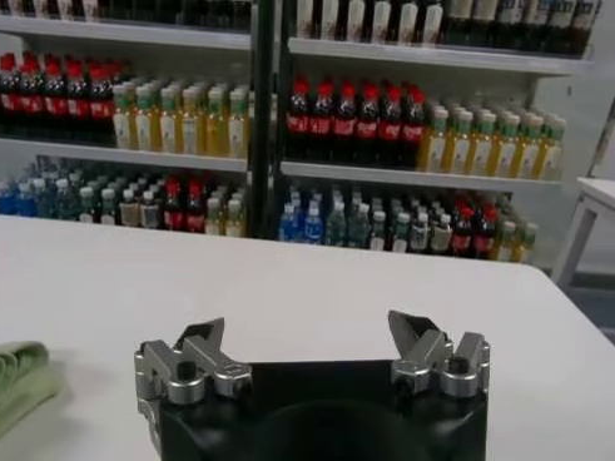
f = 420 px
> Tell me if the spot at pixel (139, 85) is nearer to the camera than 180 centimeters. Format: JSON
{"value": true}
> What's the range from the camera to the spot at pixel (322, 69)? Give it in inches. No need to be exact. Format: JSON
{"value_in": 58}
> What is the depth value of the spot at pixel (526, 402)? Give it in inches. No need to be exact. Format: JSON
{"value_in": 15}
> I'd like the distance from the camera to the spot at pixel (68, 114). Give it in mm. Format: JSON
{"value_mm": 1282}
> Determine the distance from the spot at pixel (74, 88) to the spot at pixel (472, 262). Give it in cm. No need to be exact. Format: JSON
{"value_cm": 125}
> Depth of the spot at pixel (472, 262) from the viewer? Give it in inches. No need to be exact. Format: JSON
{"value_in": 25}
